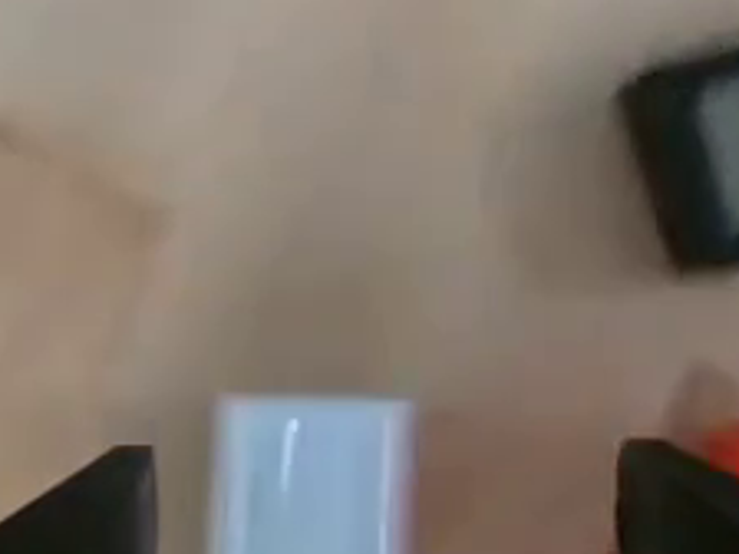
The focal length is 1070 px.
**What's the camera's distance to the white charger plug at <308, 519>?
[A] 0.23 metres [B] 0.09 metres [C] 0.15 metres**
C

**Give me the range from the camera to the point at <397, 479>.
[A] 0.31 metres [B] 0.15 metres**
B

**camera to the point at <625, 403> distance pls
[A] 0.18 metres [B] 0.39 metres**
A

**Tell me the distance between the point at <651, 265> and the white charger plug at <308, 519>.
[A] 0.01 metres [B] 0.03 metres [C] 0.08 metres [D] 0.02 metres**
C

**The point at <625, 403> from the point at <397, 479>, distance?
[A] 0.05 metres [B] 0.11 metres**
A

